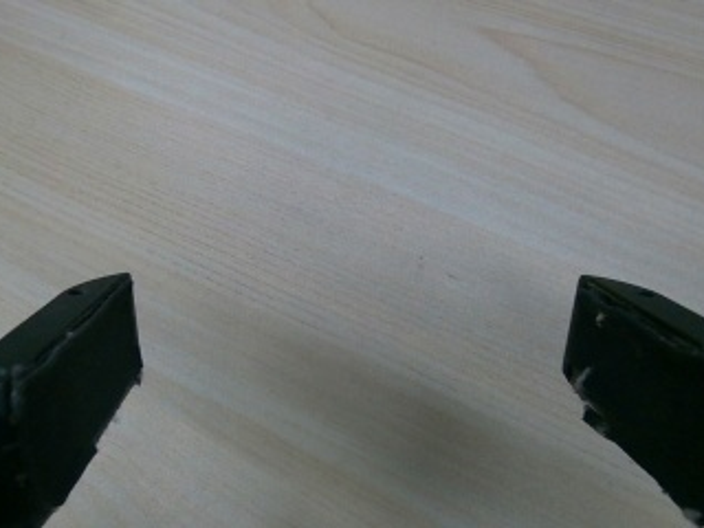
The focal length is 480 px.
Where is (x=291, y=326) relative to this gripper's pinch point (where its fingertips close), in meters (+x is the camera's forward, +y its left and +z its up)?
(0.028, 0.017, -0.012)

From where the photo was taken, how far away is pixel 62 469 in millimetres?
64

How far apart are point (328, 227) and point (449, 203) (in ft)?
0.12

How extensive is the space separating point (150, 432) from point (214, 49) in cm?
13.2

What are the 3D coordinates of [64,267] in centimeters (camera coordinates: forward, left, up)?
(14.7, 9.3, -0.1)

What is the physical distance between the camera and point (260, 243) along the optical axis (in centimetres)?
14.8

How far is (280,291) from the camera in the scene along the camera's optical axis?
144mm

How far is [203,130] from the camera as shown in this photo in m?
0.16

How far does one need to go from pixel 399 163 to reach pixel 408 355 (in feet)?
0.20

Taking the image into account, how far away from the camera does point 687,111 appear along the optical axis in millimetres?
159

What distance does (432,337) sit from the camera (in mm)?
140

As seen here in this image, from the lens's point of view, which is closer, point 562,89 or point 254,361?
point 254,361

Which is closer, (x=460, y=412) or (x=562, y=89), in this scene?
(x=460, y=412)

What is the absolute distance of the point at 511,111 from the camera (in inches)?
6.30

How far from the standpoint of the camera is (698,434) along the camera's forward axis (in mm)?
69

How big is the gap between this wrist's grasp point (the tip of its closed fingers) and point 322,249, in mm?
37

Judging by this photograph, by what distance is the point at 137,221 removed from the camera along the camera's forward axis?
15.1cm

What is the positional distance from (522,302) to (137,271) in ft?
0.38

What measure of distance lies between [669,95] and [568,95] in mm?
31

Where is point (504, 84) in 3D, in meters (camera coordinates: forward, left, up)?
(0.163, -0.050, 0.059)

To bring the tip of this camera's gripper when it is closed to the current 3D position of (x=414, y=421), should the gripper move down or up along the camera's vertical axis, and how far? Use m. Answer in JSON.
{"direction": "down", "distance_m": 0.037}

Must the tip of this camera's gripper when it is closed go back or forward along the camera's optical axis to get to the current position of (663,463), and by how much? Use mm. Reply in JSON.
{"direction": "back", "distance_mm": 37}

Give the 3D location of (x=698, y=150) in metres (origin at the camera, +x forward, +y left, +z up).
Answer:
(0.155, -0.105, 0.035)

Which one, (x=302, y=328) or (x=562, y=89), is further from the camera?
(x=562, y=89)

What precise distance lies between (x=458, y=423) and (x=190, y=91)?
0.14 metres
